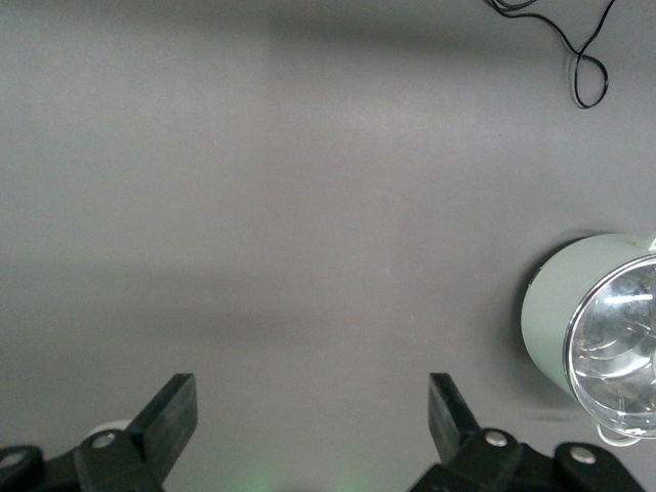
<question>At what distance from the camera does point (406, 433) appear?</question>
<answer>66.0 centimetres</answer>
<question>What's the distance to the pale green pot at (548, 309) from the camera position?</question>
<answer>54.0 centimetres</answer>
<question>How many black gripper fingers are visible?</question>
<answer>Two black gripper fingers are visible.</answer>
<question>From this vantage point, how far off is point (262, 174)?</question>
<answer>57.0 centimetres</answer>
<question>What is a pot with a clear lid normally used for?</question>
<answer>It is normally used for cooking food.</answer>
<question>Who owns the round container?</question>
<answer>The photo can't tell.</answer>
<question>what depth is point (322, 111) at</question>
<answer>55.5 centimetres</answer>
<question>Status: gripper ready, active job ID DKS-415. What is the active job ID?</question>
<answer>It's DKS-415.</answer>
